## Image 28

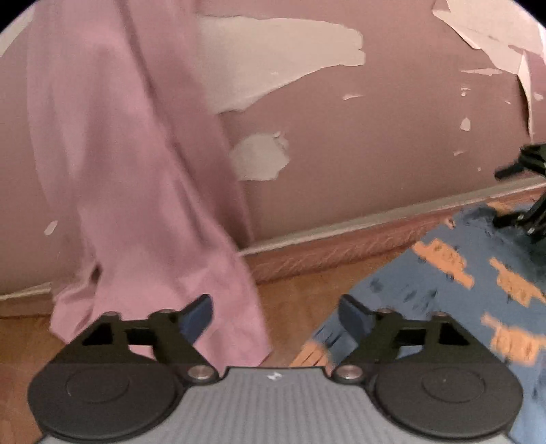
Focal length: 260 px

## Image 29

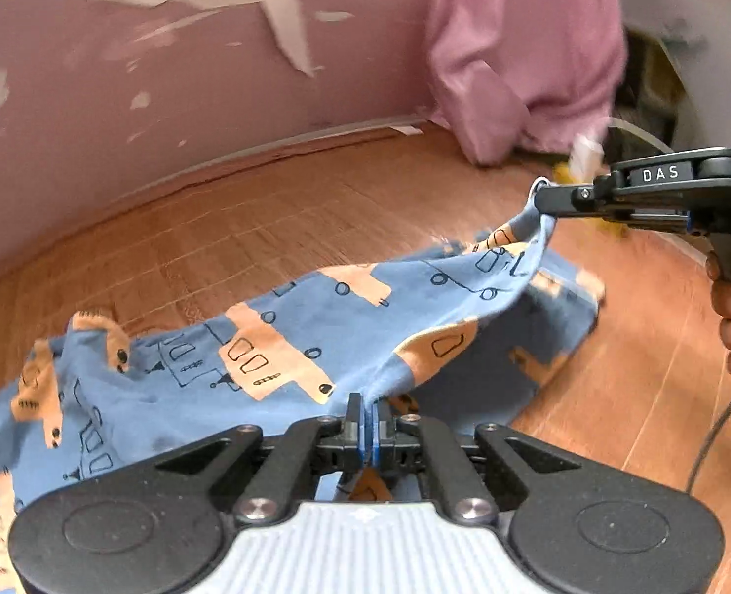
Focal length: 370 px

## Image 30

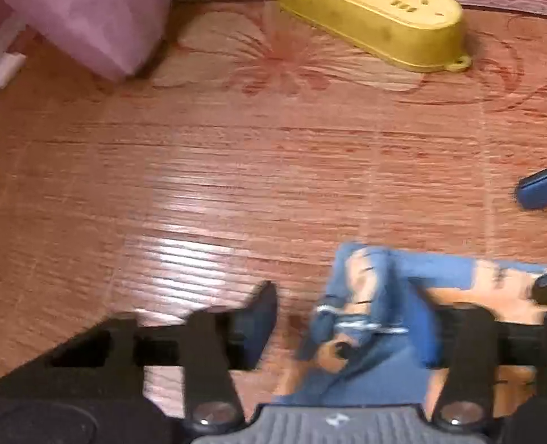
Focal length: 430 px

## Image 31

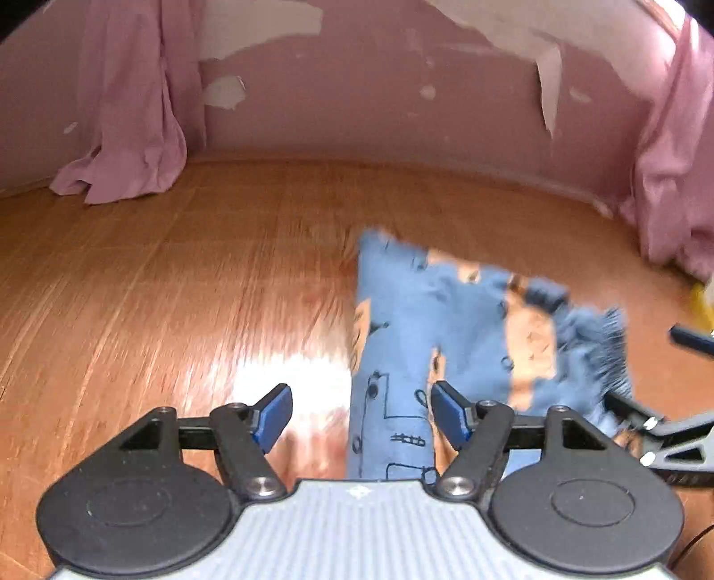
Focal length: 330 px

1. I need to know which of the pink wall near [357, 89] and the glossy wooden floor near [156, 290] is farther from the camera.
the pink wall
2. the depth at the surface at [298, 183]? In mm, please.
roughly 414 millimetres
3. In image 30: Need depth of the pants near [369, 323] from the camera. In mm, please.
roughly 168 millimetres
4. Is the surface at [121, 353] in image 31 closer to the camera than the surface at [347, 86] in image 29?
yes
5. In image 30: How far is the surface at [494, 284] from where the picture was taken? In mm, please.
roughly 170 millimetres
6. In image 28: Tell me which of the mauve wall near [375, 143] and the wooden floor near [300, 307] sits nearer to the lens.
the wooden floor
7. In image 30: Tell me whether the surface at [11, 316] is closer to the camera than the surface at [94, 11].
yes
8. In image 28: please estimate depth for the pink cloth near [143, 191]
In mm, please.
roughly 220 millimetres
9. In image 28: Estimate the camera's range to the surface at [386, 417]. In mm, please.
roughly 40 millimetres
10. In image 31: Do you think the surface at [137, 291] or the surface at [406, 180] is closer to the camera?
the surface at [137, 291]
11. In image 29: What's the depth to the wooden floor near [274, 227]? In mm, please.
roughly 354 millimetres
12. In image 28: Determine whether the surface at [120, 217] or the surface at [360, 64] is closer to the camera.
the surface at [120, 217]
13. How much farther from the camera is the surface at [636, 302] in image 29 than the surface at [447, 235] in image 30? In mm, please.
88 millimetres
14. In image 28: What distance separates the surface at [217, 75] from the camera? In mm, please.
roughly 256 millimetres
